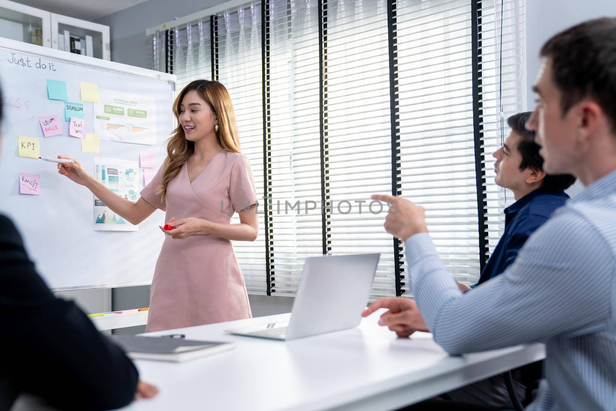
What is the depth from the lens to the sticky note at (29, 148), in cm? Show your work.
Opposite edges: (28, 137), (28, 158)
Physical size parallel to the image plane: about 9.6 cm
Size in pixels = 158 - 137 = 21 px
Focal length: about 540 px
Depth = focal length * physical size / size in pixels = 540 * 9.6 / 21 = 246.9 cm
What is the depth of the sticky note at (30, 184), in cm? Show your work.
Opposite edges: (29, 173), (29, 195)
Physical size parallel to the image plane: about 9.7 cm
Size in pixels = 195 - 173 = 22 px
Depth = focal length * physical size / size in pixels = 540 * 9.7 / 22 = 238.1 cm
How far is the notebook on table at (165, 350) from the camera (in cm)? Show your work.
Opposite edges: (116, 343), (233, 345)
Physical size parallel to the image plane: about 22.7 cm
Size in pixels = sqrt((233 - 116)^2 + (345 - 343)^2) = 117 px
Depth = focal length * physical size / size in pixels = 540 * 22.7 / 117 = 104.8 cm
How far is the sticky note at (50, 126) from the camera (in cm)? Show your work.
Opposite edges: (48, 115), (53, 136)
Physical size parallel to the image plane: about 10.0 cm
Size in pixels = sqrt((53 - 48)^2 + (136 - 115)^2) = 22 px
Depth = focal length * physical size / size in pixels = 540 * 10.0 / 22 = 245.5 cm
